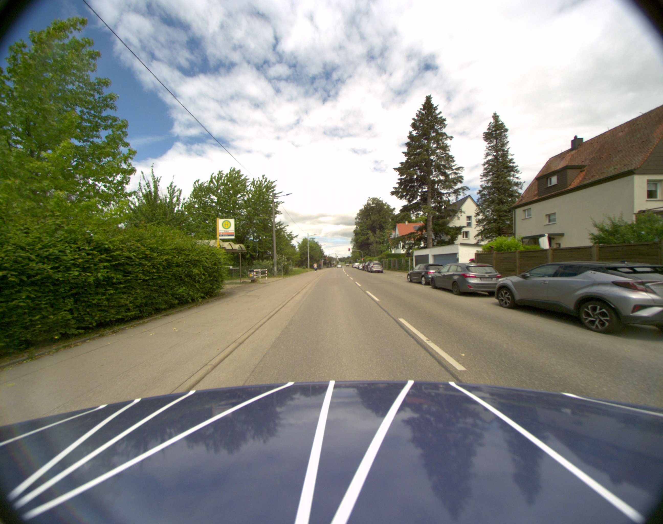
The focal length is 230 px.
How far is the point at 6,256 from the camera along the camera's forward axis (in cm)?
370

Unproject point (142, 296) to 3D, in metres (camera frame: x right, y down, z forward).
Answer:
(-4.95, 0.84, 6.07)

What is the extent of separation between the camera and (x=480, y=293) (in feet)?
31.9

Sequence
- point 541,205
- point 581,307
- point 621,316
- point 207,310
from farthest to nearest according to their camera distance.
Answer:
point 541,205, point 207,310, point 581,307, point 621,316

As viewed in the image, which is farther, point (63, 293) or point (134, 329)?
point (134, 329)

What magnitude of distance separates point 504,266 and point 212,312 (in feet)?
50.7

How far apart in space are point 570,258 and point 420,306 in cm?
712

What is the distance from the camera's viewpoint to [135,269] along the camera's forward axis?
5.79m

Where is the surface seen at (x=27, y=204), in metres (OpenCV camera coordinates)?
(-6.14, -1.21, 4.69)

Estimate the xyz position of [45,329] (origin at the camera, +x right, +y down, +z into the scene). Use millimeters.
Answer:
(-4973, 1125, 4029)

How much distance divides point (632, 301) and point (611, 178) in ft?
57.6

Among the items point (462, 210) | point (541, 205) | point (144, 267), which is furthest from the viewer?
point (462, 210)

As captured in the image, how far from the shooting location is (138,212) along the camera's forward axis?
15.7 meters

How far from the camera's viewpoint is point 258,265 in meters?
24.3

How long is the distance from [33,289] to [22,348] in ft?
3.21

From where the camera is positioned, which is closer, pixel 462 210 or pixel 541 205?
pixel 541 205

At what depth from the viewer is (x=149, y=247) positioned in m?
6.28

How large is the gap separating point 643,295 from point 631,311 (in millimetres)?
376

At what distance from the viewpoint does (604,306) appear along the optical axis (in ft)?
15.8

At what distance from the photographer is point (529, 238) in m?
20.4

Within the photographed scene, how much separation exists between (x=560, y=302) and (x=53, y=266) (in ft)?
35.9

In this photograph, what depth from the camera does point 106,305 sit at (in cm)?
506

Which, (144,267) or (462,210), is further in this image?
(462,210)
